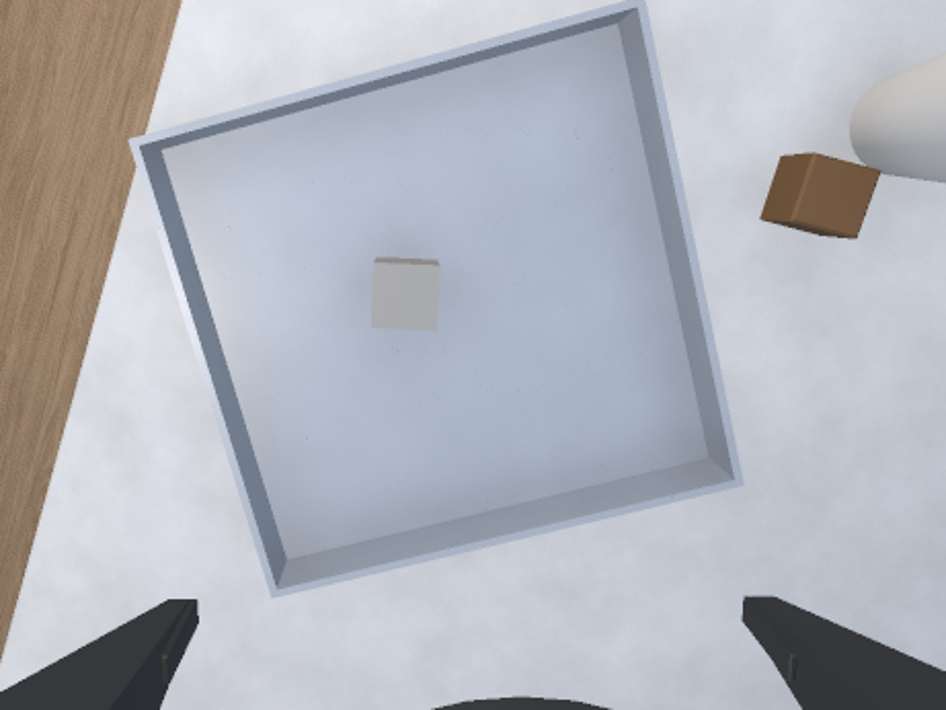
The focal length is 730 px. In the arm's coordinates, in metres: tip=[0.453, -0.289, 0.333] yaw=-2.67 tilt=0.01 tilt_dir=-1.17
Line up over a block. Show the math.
Block: pixel (405, 294)
Spot straight below the gripper: (428, 332)
Gap right in the picture ≈ -0.012 m
Gap up in the picture ≈ 0.026 m
Picture right, in the arm's axes = (cos(yaw), sin(yaw)) = (cos(-2.67), sin(-2.67)) = (-0.891, -0.454)
Picture up, in the arm's axes = (-sin(yaw), cos(yaw)) = (0.454, -0.891)
Move = gap right × picture right + gap up × picture up = -0.012 × (-0.891, -0.454) + 0.026 × (0.454, -0.891) = (0.022, -0.018) m
Target = tip + move = (0.453, -0.289) + (0.022, -0.018) = (0.475, -0.307) m
Distance to move = √(0.022² + (-0.018)²) = 0.028 m
Already lined up (within 0.02 m)? 0.028 ≥ 0.02, so no
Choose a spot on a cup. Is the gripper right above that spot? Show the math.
Cup: pixel (936, 113)
Spot straight below the gripper: (428, 332)
Gap right in the picture ≈ 0.219 m
Gap up in the picture ≈ 0.107 m
Picture right, in the arm's axes = (cos(yaw), sin(yaw)) = (cos(-2.67), sin(-2.67)) = (-0.891, -0.454)
Picture up, in the arm's axes = (-sin(yaw), cos(yaw)) = (0.454, -0.891)
Move = gap right × picture right + gap up × picture up = 0.219 × (-0.891, -0.454) + 0.107 × (0.454, -0.891) = (-0.147, -0.195) m
Target = tip + move = (0.453, -0.289) + (-0.147, -0.195) = (0.306, -0.484) m
Distance to move = √((-0.147)² + (-0.195)²) = 0.244 m
Lined up (within 0.02 m)? 0.244 ≥ 0.02, so no
